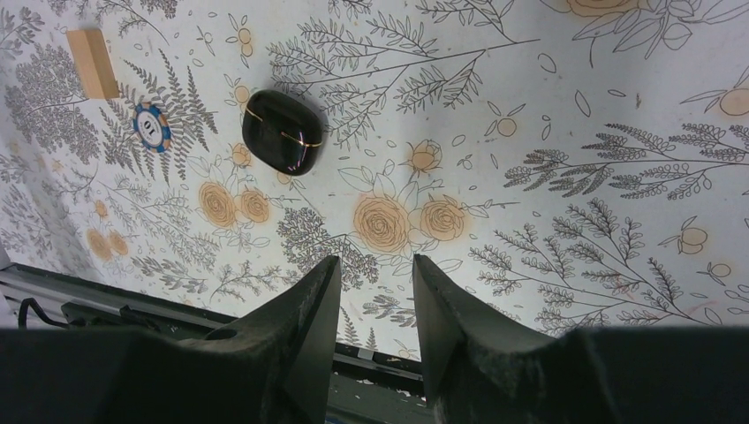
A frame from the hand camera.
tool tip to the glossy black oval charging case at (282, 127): 117 mm
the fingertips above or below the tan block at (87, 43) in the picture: below
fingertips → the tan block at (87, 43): 298 mm
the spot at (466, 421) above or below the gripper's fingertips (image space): below
